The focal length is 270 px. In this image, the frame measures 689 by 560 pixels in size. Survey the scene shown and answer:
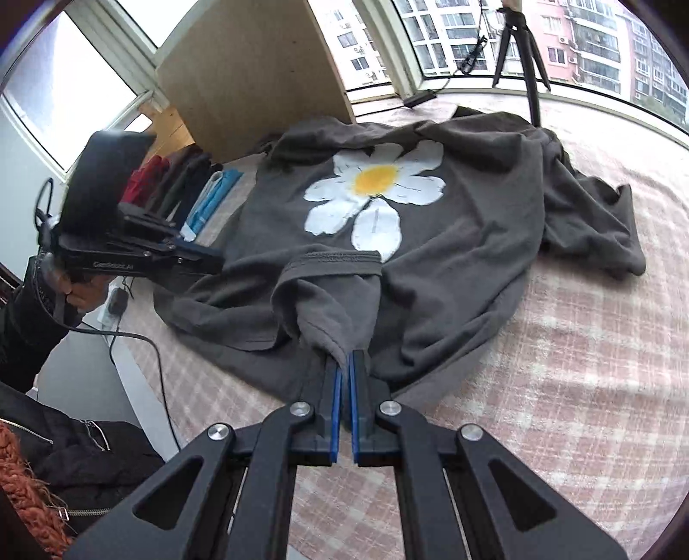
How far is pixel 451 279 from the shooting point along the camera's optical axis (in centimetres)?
20.4

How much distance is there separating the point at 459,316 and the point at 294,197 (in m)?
0.281

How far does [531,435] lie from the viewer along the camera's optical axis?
0.421 feet

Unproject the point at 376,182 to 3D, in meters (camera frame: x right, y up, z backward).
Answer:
(0.040, 0.128, -0.310)

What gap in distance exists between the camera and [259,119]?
465 mm

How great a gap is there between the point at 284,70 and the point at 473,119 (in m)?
0.342

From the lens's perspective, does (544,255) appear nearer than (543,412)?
No

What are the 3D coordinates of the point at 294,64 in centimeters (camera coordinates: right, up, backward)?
(-8.8, 39.1, -33.9)

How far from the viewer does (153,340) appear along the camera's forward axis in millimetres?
374

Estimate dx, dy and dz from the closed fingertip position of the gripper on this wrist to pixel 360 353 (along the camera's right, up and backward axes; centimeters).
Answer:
(0.6, 0.7, 1.4)

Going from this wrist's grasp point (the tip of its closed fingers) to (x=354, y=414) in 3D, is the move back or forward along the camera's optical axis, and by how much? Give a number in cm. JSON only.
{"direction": "back", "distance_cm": 4.9}

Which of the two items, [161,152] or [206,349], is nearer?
[206,349]

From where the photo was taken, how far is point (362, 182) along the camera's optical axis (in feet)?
1.056

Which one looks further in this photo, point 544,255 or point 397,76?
point 397,76

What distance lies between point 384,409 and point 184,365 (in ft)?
1.102

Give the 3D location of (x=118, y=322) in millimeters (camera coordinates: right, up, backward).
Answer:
(-583, -93, -497)

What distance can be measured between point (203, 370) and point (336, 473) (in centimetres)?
21.0

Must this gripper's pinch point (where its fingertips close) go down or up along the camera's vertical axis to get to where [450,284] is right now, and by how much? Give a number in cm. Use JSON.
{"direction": "up", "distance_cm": 3.9}

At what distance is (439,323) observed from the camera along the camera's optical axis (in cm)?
18.7

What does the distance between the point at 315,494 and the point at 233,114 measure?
2.246ft

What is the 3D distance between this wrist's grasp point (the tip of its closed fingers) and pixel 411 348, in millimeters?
79

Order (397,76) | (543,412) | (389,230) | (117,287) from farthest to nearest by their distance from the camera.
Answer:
(117,287), (397,76), (389,230), (543,412)

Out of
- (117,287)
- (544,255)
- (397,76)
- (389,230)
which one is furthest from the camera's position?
(117,287)

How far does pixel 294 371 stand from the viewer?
0.229 meters

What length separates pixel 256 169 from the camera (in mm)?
495

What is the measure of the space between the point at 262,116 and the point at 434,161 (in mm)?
385

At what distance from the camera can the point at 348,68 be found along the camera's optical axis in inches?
17.00
